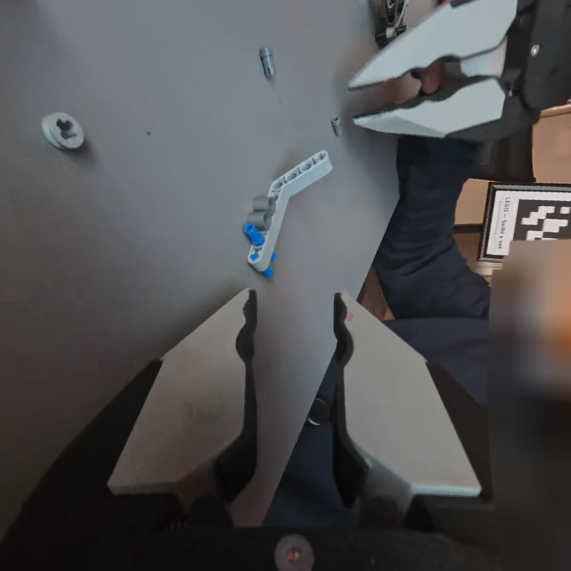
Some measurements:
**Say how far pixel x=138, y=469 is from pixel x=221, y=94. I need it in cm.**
~13.3 cm

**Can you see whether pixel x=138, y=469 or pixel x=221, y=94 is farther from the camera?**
pixel x=221, y=94

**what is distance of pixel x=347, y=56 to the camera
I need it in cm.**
~25.5 cm

